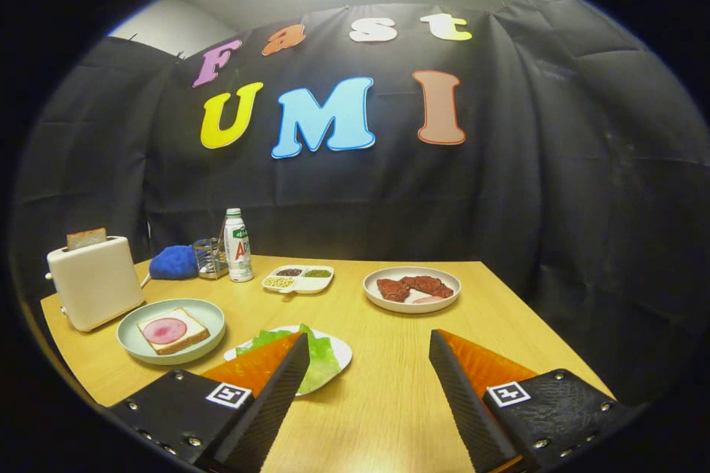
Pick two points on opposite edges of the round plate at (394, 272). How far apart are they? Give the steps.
Actual size ~ 18.6 cm
Edge pixels: (364, 290), (460, 290)
Apparent size = 460 - 364 = 96 px
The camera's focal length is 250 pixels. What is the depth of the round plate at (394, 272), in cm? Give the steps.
Depth = focal length * actual size / apparent size = 250 * 18.6 / 96 = 48.4 cm
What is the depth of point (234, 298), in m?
0.44
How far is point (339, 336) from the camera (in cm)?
32.7
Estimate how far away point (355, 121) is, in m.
0.65
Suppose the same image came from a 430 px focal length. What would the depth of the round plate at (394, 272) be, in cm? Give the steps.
Depth = focal length * actual size / apparent size = 430 * 18.6 / 96 = 83.3 cm
